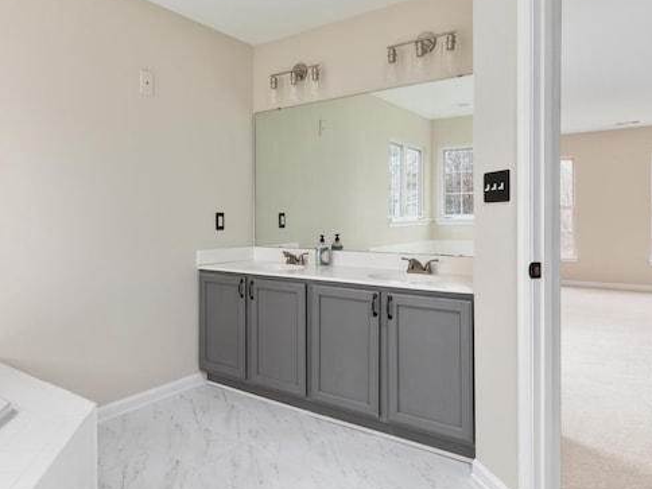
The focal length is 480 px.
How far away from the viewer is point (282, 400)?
9.56 ft

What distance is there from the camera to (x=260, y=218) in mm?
3578

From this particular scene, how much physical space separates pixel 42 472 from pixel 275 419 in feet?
5.44

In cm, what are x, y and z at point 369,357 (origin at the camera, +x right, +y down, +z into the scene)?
(22, 58, 250)

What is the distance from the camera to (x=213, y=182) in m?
3.27

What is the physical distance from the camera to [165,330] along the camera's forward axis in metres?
3.00

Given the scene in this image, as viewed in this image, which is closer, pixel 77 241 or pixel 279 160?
pixel 77 241

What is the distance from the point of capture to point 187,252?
10.3 feet

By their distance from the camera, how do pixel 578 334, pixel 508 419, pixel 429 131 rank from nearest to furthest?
pixel 508 419
pixel 429 131
pixel 578 334

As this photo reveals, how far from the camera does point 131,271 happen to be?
2780mm

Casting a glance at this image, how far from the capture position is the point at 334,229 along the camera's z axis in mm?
3254

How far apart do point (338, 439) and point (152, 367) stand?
1.23 meters

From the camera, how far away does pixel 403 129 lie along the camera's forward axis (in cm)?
298

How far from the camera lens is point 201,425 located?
2.62 metres

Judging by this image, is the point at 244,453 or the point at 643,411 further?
the point at 643,411

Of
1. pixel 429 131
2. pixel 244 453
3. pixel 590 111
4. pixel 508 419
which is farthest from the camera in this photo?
pixel 590 111

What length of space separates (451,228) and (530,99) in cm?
114

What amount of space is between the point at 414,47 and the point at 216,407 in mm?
2439

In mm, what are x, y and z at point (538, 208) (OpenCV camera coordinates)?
(753, -133, 1739)

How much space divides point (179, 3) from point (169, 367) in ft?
7.44

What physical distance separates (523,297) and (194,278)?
6.98ft

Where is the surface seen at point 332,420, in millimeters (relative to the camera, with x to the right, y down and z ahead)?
(27, 974, 2711)

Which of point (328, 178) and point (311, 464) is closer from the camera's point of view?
point (311, 464)
